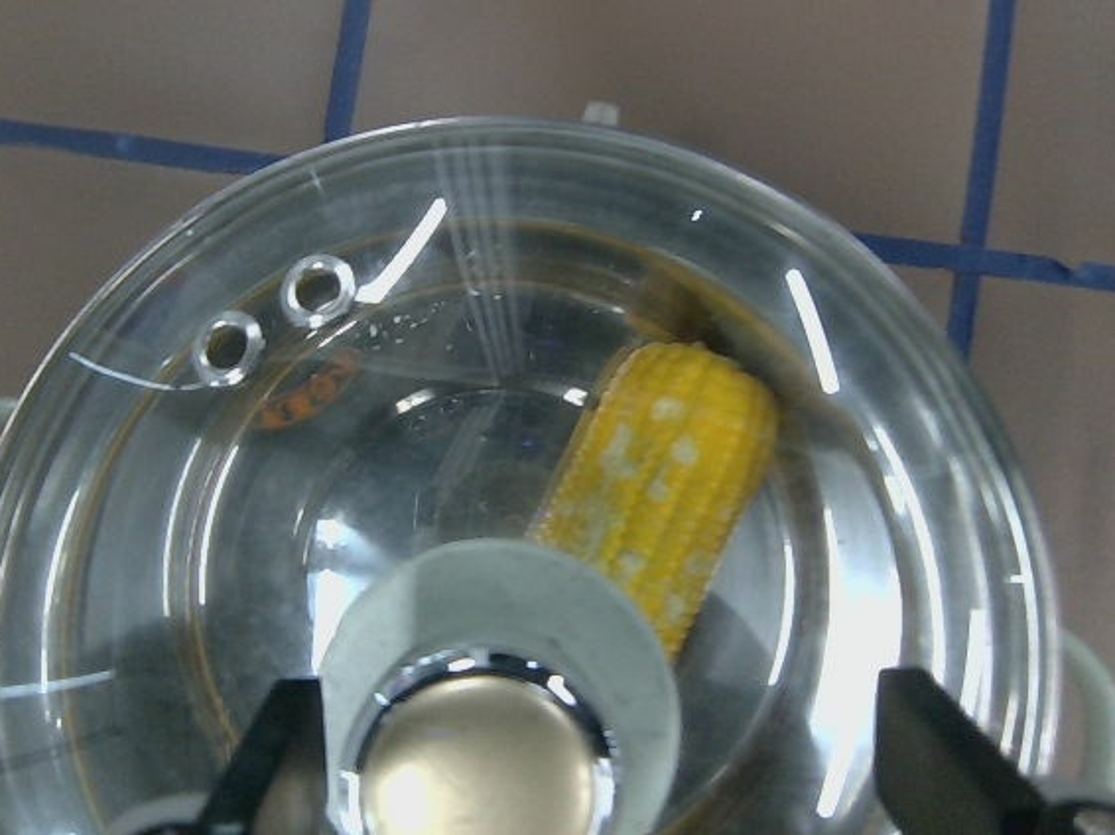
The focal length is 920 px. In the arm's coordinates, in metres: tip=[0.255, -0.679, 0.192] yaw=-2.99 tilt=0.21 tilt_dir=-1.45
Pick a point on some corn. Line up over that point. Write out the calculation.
Corn: pixel (664, 465)
Going straight down, the gripper lands at: (593, 692)
Error right in the image ~ 0.026 m
Error up in the image ~ 0.038 m
Image right, in the arm's axes = (cos(yaw), sin(yaw)) = (cos(-2.99), sin(-2.99)) = (-0.989, -0.151)
Image up, in the arm's axes = (-sin(yaw), cos(yaw)) = (0.151, -0.989)
Move = error right * image right + error up * image up = 0.026 * (-0.989, -0.151) + 0.038 * (0.151, -0.989) = (-0.020, -0.042) m
New position = tip + move = (0.255, -0.679) + (-0.020, -0.042) = (0.235, -0.721) m
Distance to move = sqrt((-0.020)**2 + (-0.042)**2) = 0.047 m
Lined up already (within 0.02 m)? 0.047 >= 0.02, so no
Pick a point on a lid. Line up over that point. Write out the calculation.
Lid: pixel (345, 373)
Going straight down, the gripper lands at: (593, 692)
Error right in the image ~ -0.065 m
Error up in the image ~ 0.069 m
Image right, in the arm's axes = (cos(yaw), sin(yaw)) = (cos(-2.99), sin(-2.99)) = (-0.989, -0.151)
Image up, in the arm's axes = (-sin(yaw), cos(yaw)) = (0.151, -0.989)
Move = error right * image right + error up * image up = -0.065 * (-0.989, -0.151) + 0.069 * (0.151, -0.989) = (0.075, -0.058) m
New position = tip + move = (0.255, -0.679) + (0.075, -0.058) = (0.330, -0.737) m
Distance to move = sqrt(0.075**2 + (-0.058)**2) = 0.095 m
Lined up already (within 0.02 m)? 0.095 >= 0.02, so no
